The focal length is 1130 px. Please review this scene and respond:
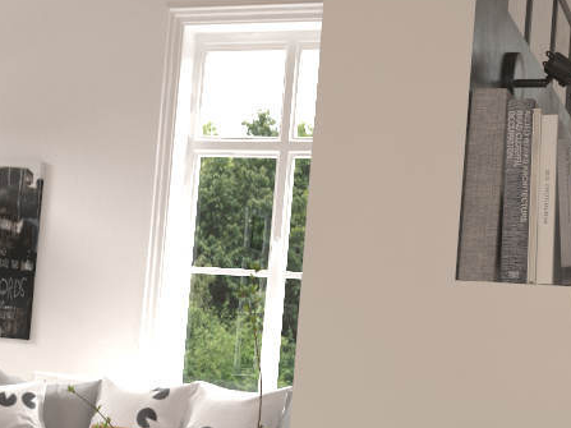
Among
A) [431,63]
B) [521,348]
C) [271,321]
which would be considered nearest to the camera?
[521,348]

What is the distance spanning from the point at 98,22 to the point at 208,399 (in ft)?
7.22

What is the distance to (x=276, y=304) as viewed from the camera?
5.46m

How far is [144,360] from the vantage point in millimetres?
5490

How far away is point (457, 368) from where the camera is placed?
156 cm

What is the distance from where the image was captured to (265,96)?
5673 mm

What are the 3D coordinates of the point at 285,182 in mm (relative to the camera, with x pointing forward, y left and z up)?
(5529, -1, 152)

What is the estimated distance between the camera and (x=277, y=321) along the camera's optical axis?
546 centimetres

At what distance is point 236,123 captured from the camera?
5711 millimetres

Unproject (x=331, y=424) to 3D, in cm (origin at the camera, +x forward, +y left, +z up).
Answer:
(161, -7, -30)

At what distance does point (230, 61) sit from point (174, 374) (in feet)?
5.22

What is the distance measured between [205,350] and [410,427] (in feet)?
13.4

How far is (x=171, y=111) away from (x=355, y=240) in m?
4.09

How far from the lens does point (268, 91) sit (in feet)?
18.6

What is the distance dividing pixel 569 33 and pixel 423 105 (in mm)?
1672

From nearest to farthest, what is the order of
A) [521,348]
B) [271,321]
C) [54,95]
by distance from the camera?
[521,348] < [271,321] < [54,95]

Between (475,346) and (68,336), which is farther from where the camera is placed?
(68,336)

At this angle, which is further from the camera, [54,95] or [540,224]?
[54,95]

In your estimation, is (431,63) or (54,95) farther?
(54,95)

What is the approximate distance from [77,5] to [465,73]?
4.57 m

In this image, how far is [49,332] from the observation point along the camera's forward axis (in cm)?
570

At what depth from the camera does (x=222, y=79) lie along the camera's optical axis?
5.77 meters

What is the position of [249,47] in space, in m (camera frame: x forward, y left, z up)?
(5.72, 0.18, 0.82)
